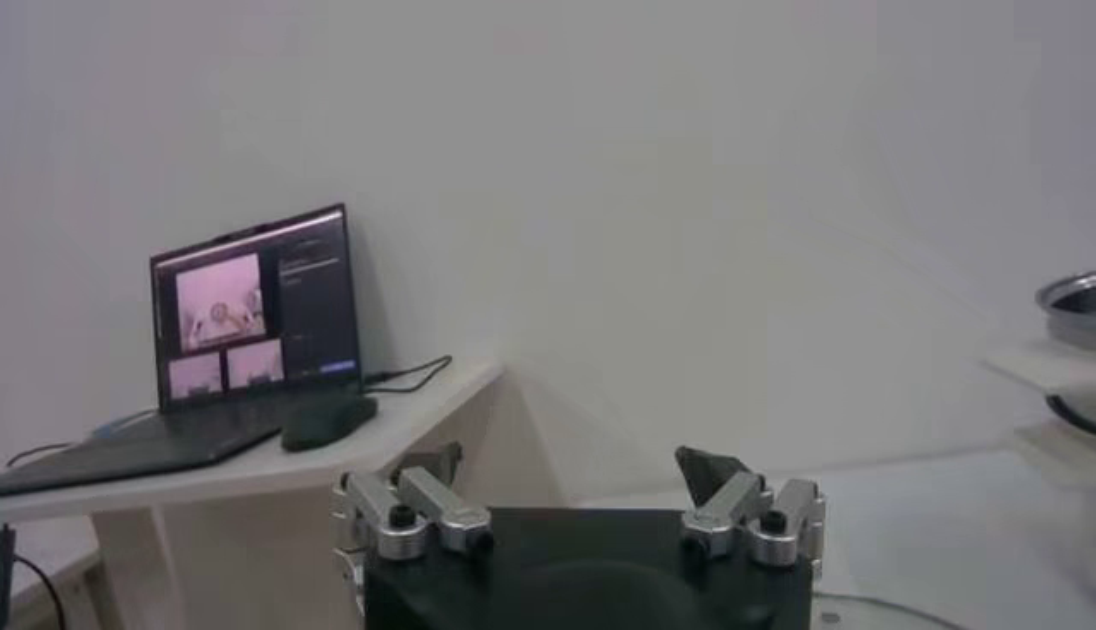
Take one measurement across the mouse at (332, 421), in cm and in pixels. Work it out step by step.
Physical size: about 9.3 cm
Edges: (281, 436), (378, 408)
Size in the image = sqrt((378 - 281)^2 + (436 - 408)^2) = 101 px
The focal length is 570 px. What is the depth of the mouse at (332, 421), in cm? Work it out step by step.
Depth = focal length * physical size / size in the image = 570 * 9.3 / 101 = 52.5 cm
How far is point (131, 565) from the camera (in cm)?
74.0
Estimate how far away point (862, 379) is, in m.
0.66
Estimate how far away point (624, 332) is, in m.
0.72
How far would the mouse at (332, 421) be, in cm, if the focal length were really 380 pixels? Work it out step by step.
Depth = focal length * physical size / size in the image = 380 * 9.3 / 101 = 35.0 cm
